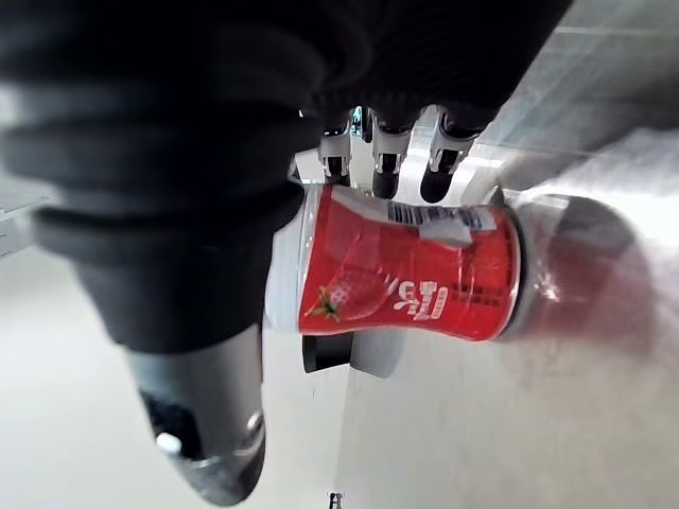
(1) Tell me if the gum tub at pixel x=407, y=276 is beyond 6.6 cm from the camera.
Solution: Yes
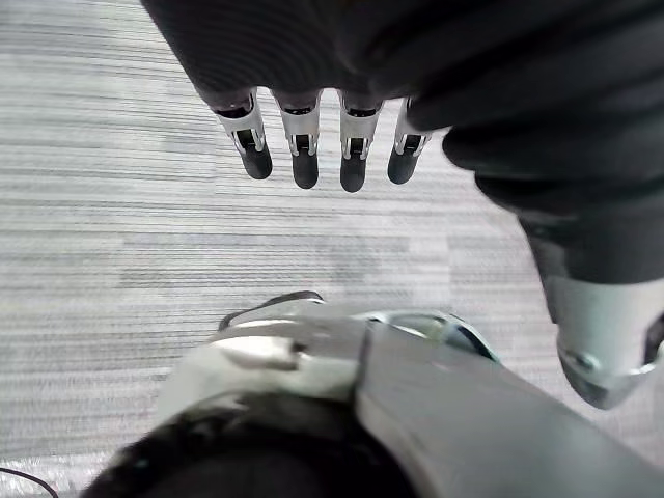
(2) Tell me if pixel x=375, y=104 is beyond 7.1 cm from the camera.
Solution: Yes
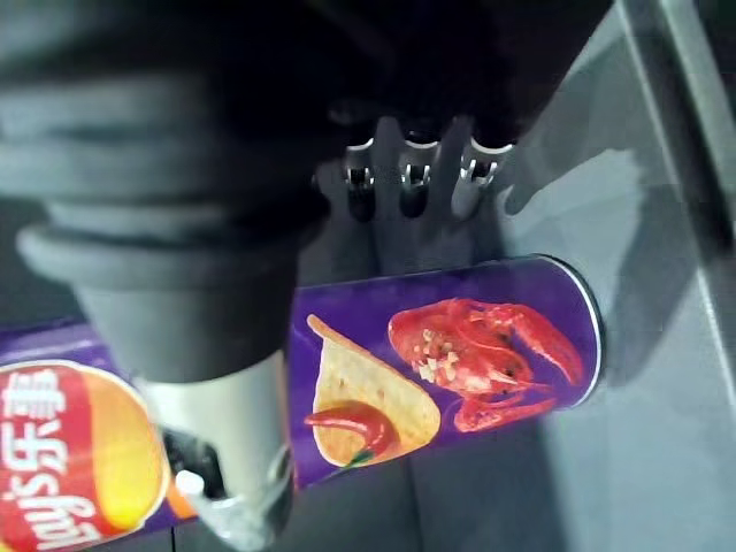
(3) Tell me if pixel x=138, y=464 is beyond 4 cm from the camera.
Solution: Yes
